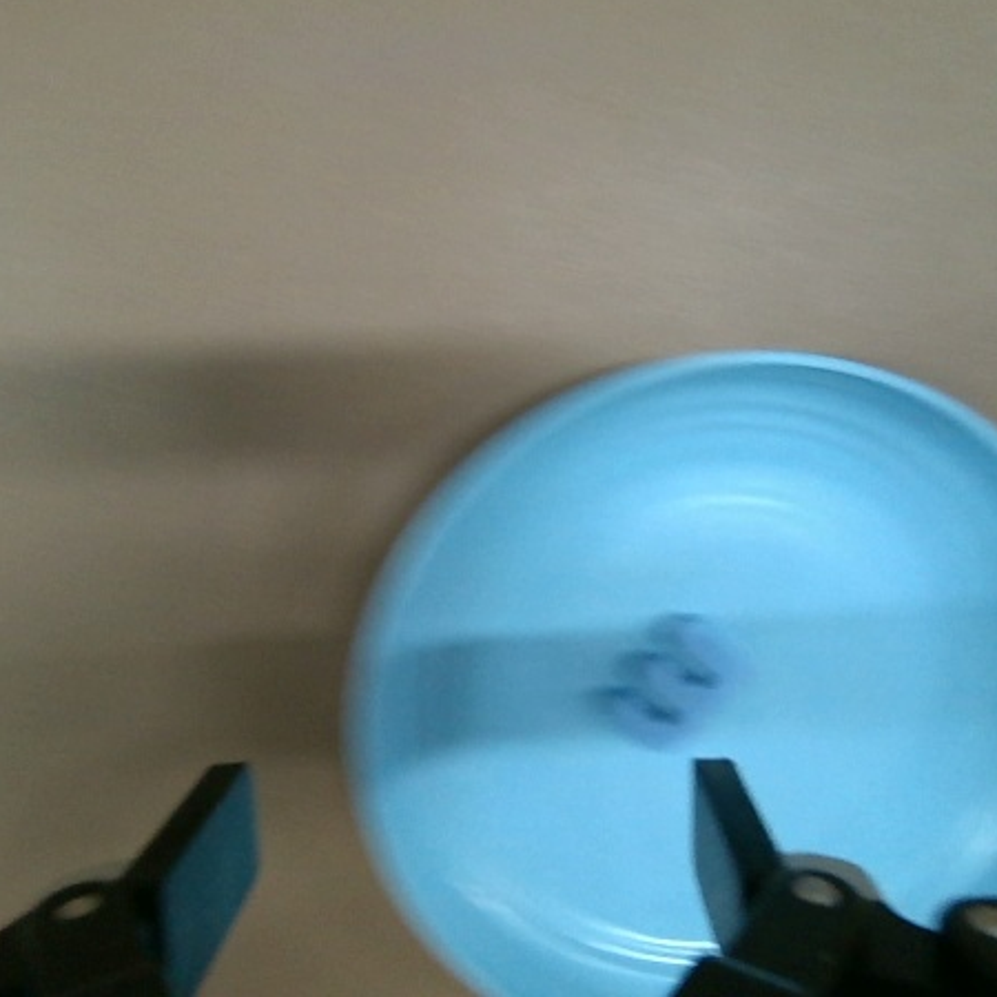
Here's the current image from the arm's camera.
How far ahead of your fingertips is the blue plate @ [902, 597], counting only the way the gripper faces? (in cm)
7.3 cm in the pointing direction.

what correction lines the end effector up with the blue plate @ [902, 597]? horizontal and vertical
(in cm)
That's 11.4 cm to the right and 1.6 cm up.

